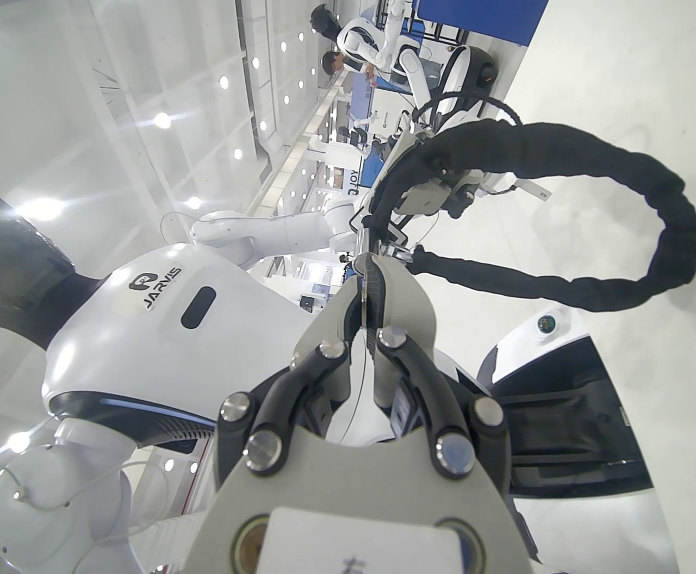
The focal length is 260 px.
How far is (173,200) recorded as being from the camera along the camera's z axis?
12.082ft

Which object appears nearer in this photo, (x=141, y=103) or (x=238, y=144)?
(x=141, y=103)

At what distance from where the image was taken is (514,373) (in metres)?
0.718

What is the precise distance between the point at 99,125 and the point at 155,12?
5.099 ft

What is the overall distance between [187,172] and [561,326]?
4.667 metres

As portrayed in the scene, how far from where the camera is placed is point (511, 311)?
1.257 meters

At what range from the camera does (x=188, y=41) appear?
3.219m

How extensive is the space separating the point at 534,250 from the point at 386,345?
4.800 feet

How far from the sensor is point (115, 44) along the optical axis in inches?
95.22

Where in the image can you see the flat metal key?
(364,298)

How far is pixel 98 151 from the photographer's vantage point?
2564 mm

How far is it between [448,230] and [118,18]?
4051 mm

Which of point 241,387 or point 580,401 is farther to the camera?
point 580,401

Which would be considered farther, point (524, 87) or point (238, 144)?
point (238, 144)

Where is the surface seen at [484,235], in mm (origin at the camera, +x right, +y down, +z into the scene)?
(905, -266, 1732)

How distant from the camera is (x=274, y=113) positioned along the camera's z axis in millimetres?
5339

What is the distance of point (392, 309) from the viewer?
0.328 feet

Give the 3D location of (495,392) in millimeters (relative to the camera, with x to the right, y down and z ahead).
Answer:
(443, 356, 774)

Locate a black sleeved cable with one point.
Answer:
[598,163]
